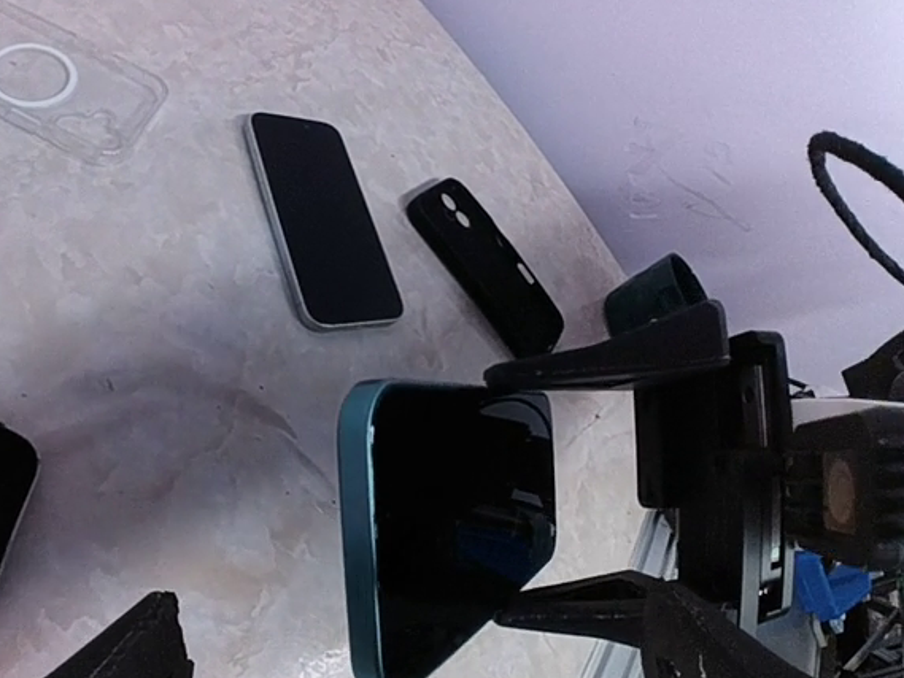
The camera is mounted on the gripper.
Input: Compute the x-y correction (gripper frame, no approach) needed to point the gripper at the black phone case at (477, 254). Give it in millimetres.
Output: 52mm right / 31mm down
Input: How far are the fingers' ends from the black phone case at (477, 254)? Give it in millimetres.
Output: around 339mm
